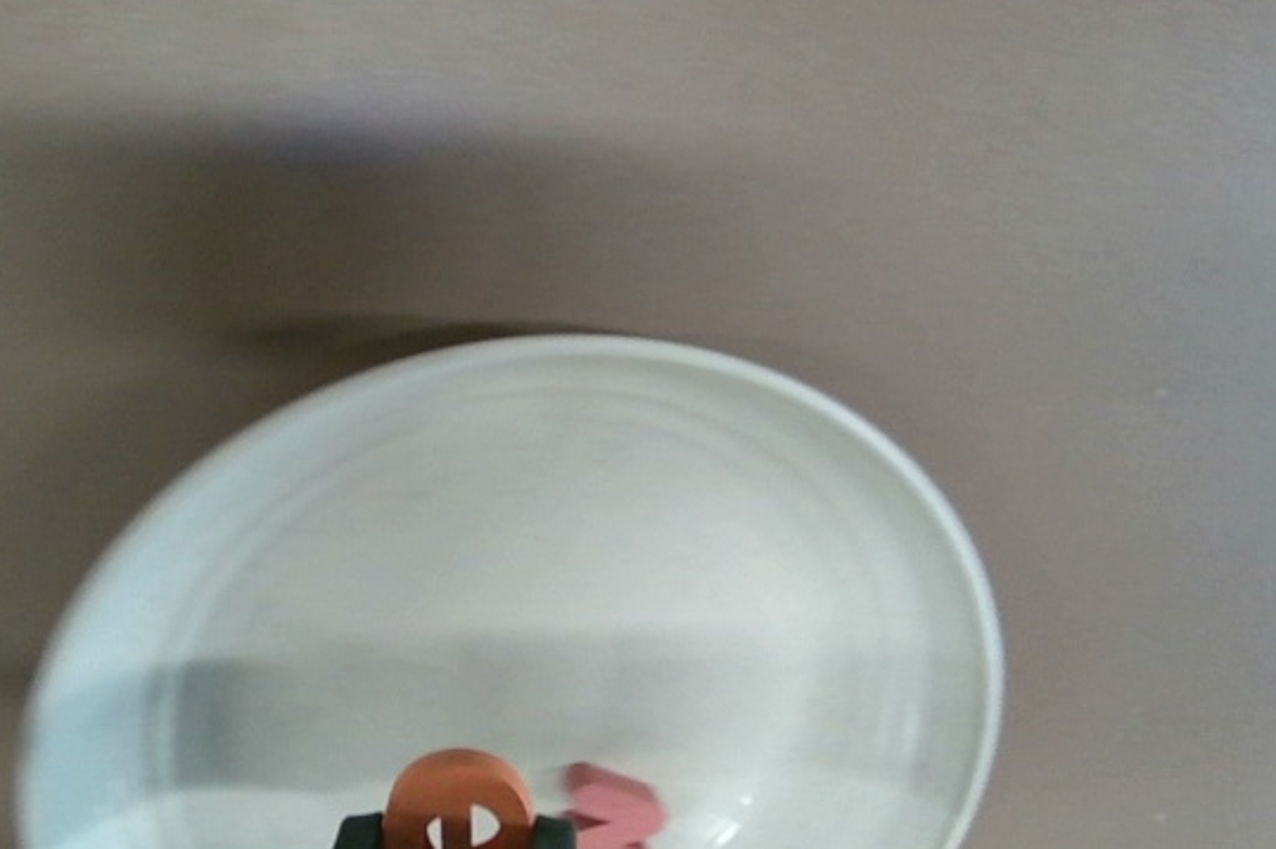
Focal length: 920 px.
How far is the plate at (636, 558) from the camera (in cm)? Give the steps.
Actual size ≈ 18.5 cm
Edges: (52, 643), (1002, 667)
Size in pixels = sqrt((1002 - 52)^2 + (667 - 643)^2) = 950 px
Depth = focal length * actual size / size in pixels = 920 * 18.5 / 950 = 17.9 cm
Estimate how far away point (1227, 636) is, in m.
0.235
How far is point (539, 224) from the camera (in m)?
0.165
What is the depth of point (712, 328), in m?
0.178
